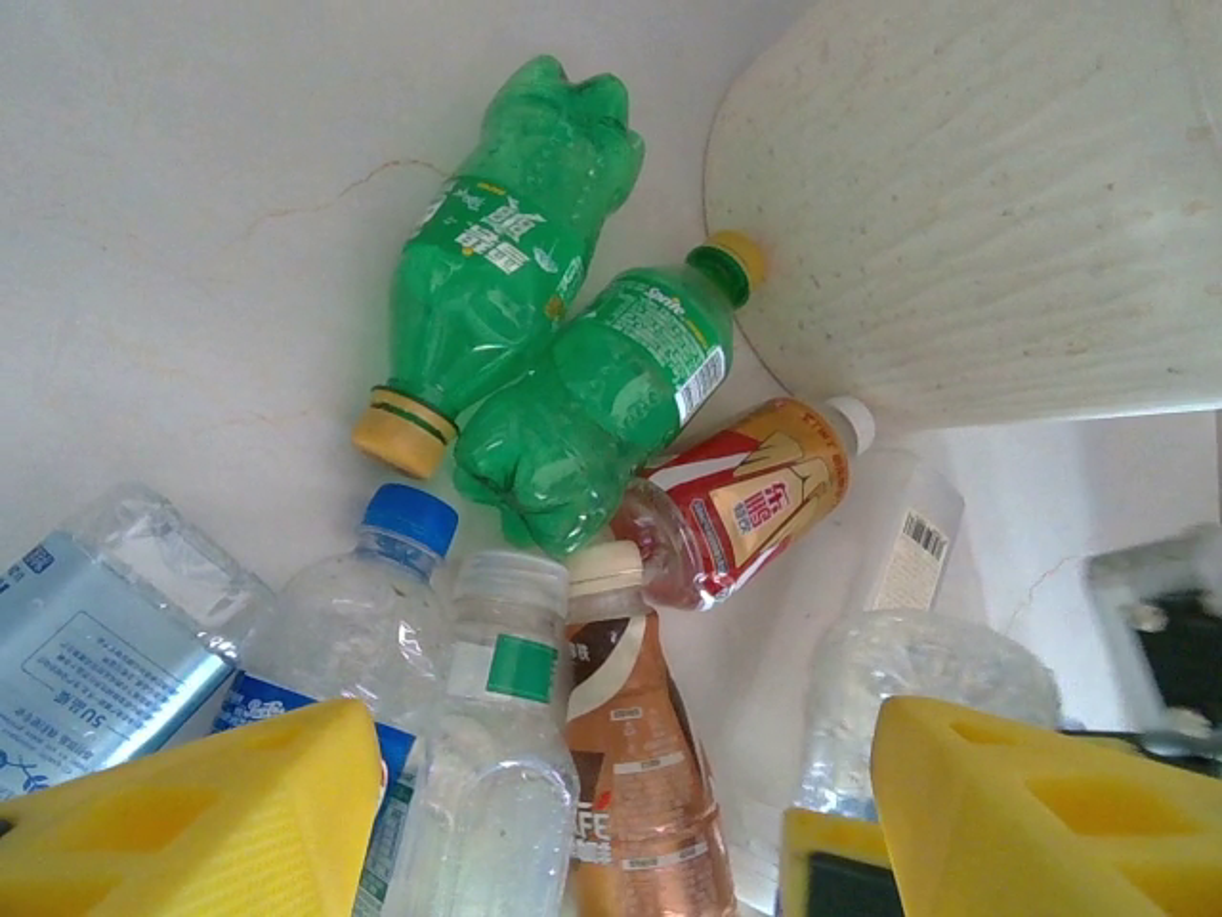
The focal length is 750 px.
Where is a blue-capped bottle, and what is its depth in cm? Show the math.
Position in the image: (358, 629)
Edge pixels: (244, 664), (433, 713)
Span in the image = √((433 − 244)² + (713 − 664)²) = 195 px
Real span ≈ 5.7 cm
Depth = focal length × real span ÷ span in the image = 750 × 5.7 ÷ 195 = 21.9 cm
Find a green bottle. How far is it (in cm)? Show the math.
Position in the image: (489, 276)
Edge pixels: (421, 222), (565, 309)
Span in the image = √((565 − 421)² + (309 − 222)²) = 168 px
Real span ≈ 5.6 cm
Depth = focal length × real span ÷ span in the image = 750 × 5.6 ÷ 168 = 25.0 cm
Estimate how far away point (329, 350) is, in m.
0.270
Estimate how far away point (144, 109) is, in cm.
24.8
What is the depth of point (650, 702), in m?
0.273
